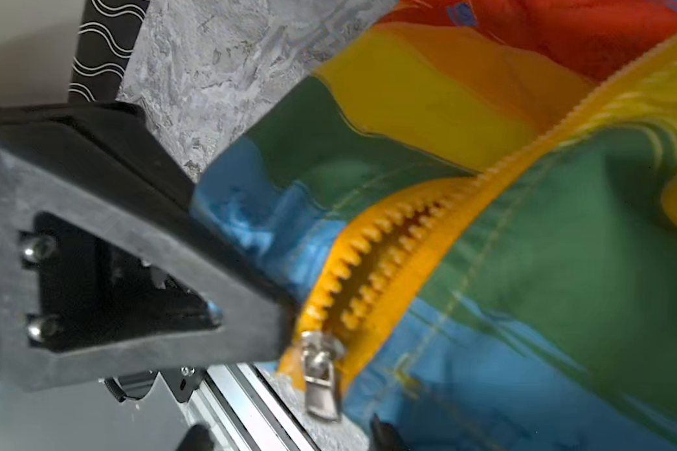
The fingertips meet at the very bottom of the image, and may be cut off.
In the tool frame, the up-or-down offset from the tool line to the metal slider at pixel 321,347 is 1.7cm up.
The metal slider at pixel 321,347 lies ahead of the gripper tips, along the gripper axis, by 1.1cm.
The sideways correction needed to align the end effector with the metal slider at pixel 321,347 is 0.8cm right.
